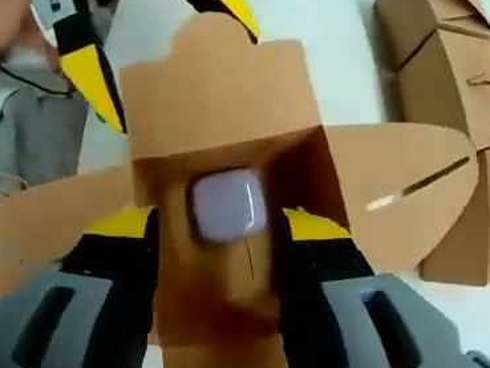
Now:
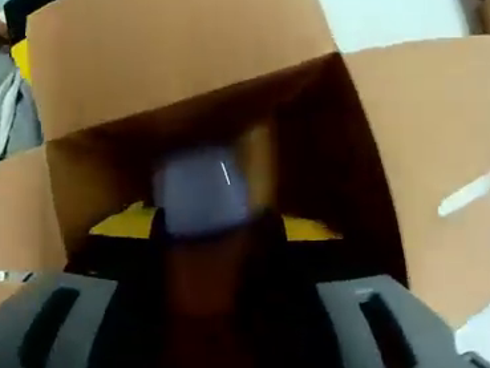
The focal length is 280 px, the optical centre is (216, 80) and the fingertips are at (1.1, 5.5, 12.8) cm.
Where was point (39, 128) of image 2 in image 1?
[23, 147]
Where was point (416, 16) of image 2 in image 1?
[342, 86]
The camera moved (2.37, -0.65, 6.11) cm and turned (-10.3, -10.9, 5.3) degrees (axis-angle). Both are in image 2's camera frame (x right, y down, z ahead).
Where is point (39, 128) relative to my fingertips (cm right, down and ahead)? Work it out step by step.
In image 1: (23, 147)
Lens distortion: too large to triangulate
Depth ≈ 27.7 cm
Right of the camera ≈ -20.7 cm
Down from the camera ≈ 5.6 cm
Offset = (right, down, depth) - fingertips = (-20.7, 5.6, 27.7) - (1.1, 5.5, 12.8) = (-21.8, 0.1, 14.9) cm
Between the fingers? no
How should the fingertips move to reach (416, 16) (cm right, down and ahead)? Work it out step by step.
In image 1: (342, 86)
Lens distortion: too large to triangulate
Depth ≈ 14.3 cm
Right of the camera ≈ 12.8 cm
Down from the camera ≈ -4.1 cm
Offset = (right, down, depth) - fingertips = (12.8, -4.1, 14.3) - (1.1, 5.5, 12.8) = (11.7, -9.6, 1.5) cm
Between the fingers? no
